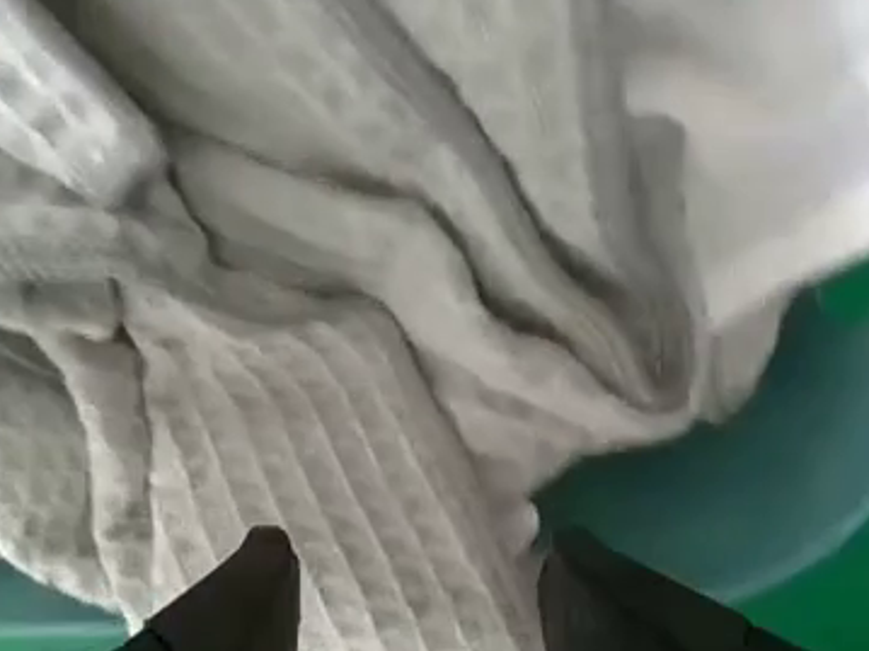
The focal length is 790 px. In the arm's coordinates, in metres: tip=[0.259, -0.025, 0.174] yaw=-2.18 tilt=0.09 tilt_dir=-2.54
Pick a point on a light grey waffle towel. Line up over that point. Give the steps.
Light grey waffle towel: pixel (286, 448)
Where the gripper would land: (378, 450)
Offset right in the picture: about -0.017 m
Offset up in the picture: about -0.001 m
Picture right, in the arm's axes = (cos(yaw), sin(yaw)) = (cos(-2.18), sin(-2.18)) = (-0.572, -0.820)
Picture up, in the arm's axes = (-sin(yaw), cos(yaw)) = (0.820, -0.572)
Move = offset right * picture right + offset up * picture up = -0.017 * (-0.572, -0.820) + (-0.001) * (0.820, -0.572) = (0.009, 0.015) m
Goal = tip + move = (0.259, -0.025) + (0.009, 0.015) = (0.268, -0.010) m
Distance to move = sqrt(0.009^2 + 0.015^2) = 0.017 m
Lined up to begin with (within 0.02 m)? 0.017 < 0.02, so yes
